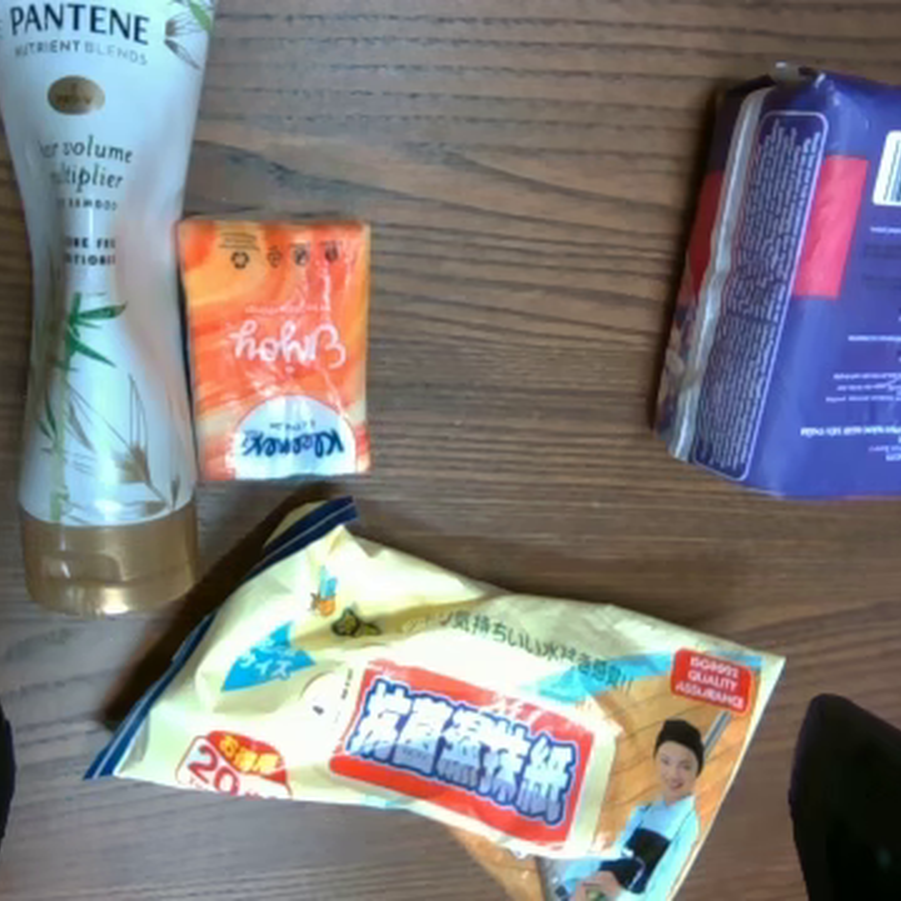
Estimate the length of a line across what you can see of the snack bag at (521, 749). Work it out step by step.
Actual span ~ 19.0 cm
Edges: (197, 630), (711, 820)
Span in the image = sqrt((711 - 197)**2 + (820 - 630)**2) = 548 px
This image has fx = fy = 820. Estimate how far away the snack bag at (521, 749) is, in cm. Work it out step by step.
Distance from the camera = focal length * actual span / span in the image = 820 * 19.0 / 548 = 28.4 cm
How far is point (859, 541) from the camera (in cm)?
33.9
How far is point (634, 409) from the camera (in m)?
0.29
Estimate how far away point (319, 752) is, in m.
0.26
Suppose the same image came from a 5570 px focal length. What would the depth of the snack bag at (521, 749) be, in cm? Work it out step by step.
Distance from the camera = focal length * actual span / span in the image = 5570 * 19.0 / 548 = 193.1 cm
